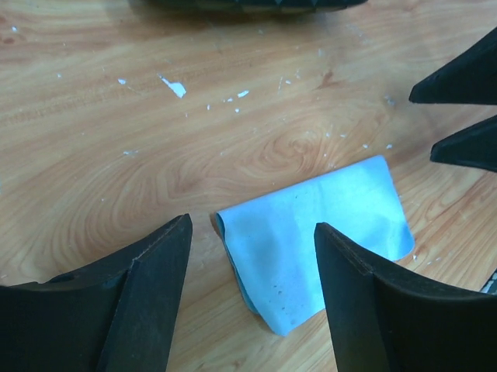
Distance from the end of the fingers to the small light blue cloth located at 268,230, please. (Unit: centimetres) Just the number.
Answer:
2.6
